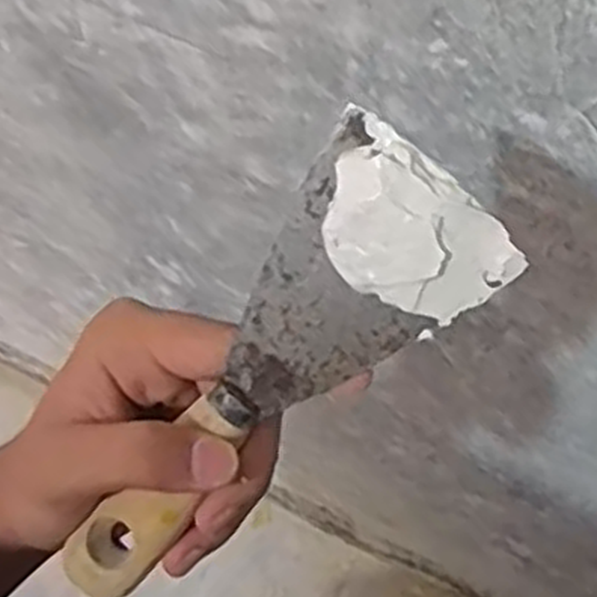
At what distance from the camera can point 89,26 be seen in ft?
1.485

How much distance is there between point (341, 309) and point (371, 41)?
11.5 cm

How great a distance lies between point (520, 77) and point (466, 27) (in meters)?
0.026

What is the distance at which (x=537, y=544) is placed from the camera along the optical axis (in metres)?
0.779

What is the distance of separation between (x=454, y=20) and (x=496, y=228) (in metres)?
0.088

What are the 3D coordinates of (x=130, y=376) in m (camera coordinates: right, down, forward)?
(-0.057, 0.027, 0.335)

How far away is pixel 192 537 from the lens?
33.1cm

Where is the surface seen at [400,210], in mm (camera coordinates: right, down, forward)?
(30, -26, 279)

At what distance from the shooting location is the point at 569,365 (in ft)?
1.607

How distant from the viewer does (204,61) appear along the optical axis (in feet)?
1.400

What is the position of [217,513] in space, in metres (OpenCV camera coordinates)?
(-0.026, 0.071, 0.320)

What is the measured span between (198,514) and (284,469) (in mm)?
652

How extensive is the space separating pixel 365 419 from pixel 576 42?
0.458 metres

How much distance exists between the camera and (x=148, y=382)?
336mm

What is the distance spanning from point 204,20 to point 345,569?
85.3 cm

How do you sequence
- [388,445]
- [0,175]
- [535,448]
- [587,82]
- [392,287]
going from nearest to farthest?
[392,287] → [587,82] → [535,448] → [0,175] → [388,445]

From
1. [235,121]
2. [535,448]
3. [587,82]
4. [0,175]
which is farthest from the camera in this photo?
[0,175]

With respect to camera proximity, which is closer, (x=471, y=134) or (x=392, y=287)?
(x=392, y=287)

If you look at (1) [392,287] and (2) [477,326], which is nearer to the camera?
(1) [392,287]

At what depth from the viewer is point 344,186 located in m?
0.289

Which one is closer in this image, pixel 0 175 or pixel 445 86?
pixel 445 86

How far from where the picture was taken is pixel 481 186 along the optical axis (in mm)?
399

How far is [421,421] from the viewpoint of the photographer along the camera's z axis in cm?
66.9
